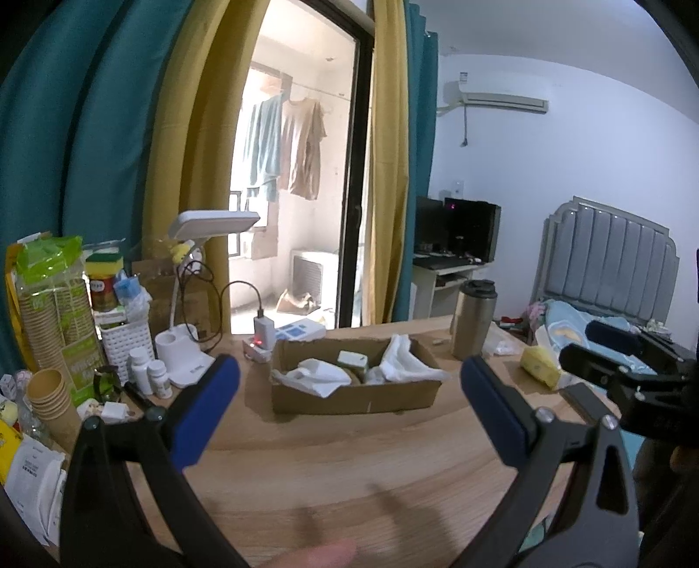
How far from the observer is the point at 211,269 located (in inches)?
23.53

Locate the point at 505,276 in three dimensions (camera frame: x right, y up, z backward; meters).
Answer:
(1.339, 0.045, -1.997)

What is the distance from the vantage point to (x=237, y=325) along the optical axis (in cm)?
220.0

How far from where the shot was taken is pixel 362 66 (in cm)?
112.1

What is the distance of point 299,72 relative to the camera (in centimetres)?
135.1

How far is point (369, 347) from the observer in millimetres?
478

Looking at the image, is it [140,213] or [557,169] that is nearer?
[140,213]

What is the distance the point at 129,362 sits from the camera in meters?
0.323

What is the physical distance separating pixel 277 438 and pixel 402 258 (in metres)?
1.092

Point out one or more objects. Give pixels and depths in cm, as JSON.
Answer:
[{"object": "wooden table", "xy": [349, 471], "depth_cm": 27.3}, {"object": "small pale green packet", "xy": [351, 358], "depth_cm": 42.2}, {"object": "shallow cardboard box", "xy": [354, 395], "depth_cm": 35.7}]

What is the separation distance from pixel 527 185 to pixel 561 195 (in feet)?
1.014

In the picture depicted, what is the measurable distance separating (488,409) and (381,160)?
113.3 centimetres

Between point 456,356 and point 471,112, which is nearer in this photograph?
point 456,356

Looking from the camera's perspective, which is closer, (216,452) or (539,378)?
(216,452)

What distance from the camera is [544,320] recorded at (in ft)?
4.515

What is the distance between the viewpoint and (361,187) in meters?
1.355

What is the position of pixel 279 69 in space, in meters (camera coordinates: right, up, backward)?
(-0.451, 1.405, -1.318)

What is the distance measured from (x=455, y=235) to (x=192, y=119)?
1876 mm
